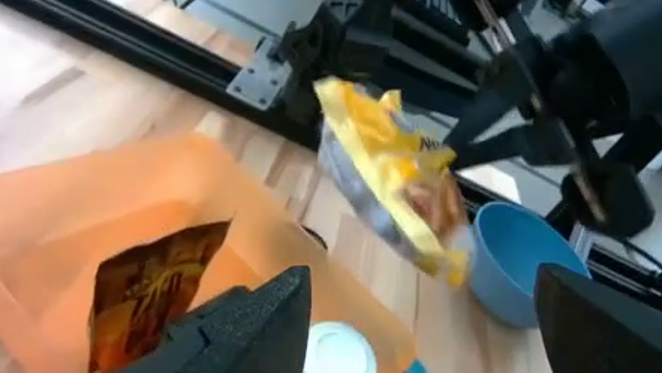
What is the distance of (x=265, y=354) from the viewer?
7.6cm

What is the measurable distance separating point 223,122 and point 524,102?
367 mm

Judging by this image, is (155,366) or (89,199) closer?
(155,366)

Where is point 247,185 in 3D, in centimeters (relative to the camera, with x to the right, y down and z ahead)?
(-6.6, -0.1, 40.7)

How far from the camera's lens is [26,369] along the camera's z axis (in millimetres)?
297

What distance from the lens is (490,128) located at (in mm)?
274

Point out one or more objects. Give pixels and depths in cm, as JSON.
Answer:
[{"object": "blue bowl", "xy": [520, 258], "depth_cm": 55.7}, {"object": "orange bin", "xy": [35, 223], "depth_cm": 36.3}, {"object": "white-capped jar", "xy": [337, 361], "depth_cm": 25.3}, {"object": "dark brown pouch", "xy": [153, 283], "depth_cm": 26.6}]

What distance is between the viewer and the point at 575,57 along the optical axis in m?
0.254

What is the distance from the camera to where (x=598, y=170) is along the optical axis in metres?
0.263

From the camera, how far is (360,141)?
0.238m

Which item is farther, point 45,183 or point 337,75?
point 337,75

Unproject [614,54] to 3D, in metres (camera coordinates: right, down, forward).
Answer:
(0.133, -0.062, 0.216)

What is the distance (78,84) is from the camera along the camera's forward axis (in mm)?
501

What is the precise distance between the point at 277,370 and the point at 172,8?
2.264 feet

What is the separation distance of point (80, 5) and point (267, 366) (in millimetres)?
620

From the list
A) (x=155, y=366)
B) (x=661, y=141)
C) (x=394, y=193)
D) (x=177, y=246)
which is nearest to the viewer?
(x=155, y=366)

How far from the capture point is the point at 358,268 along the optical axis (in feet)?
1.541

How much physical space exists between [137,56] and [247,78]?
0.120 meters
